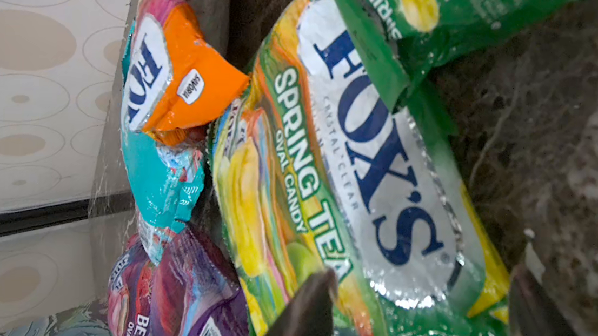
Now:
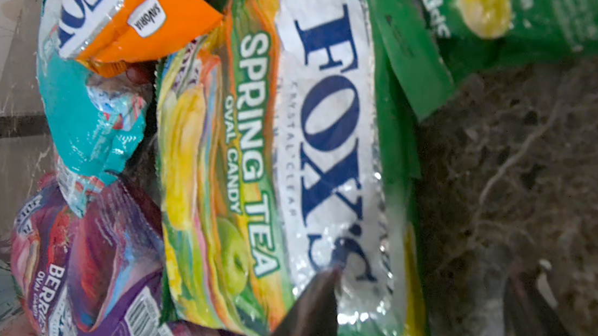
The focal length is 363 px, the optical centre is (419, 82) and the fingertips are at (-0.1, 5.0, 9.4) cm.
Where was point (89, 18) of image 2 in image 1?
[148, 94]
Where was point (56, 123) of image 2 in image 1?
[136, 184]
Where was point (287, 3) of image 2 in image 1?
[304, 33]
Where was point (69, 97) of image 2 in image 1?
[145, 159]
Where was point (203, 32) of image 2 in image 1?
[237, 93]
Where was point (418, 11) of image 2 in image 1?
[376, 22]
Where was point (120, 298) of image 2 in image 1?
[190, 330]
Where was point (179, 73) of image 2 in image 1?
[227, 138]
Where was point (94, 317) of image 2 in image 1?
out of view
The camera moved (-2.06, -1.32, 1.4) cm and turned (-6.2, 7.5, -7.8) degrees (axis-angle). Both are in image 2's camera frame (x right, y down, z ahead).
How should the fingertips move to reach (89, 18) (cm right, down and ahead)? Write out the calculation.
In image 1: (148, 94)
Lens distortion: small, but non-square pixels can throw off triangulation
Estimated depth ≈ 14.3 cm
Right of the camera = (x - centre x) · depth / focal length = (89 - 419) · 14.3 / 363 = -13.0 cm
Down from the camera = (y - centre y) · depth / focal length = (18 - 82) · 14.3 / 363 = -2.5 cm
From the fingertips = (right, down, depth) - fingertips = (-13.0, -2.5, 14.3) - (-0.1, 5.0, 9.4) = (-12.9, -7.5, 4.9) cm
Is that point where the fingertips would close? no
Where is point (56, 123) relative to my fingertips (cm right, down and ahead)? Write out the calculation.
In image 1: (136, 184)
Lens distortion: small, but non-square pixels can throw off triangulation
Estimated depth ≈ 21.7 cm
Right of the camera ≈ -21.8 cm
Down from the camera ≈ 2.3 cm
From the fingertips = (right, down, depth) - fingertips = (-21.8, 2.3, 21.7) - (-0.1, 5.0, 9.4) = (-21.7, -2.7, 12.3) cm
Is that point where the fingertips would close? no
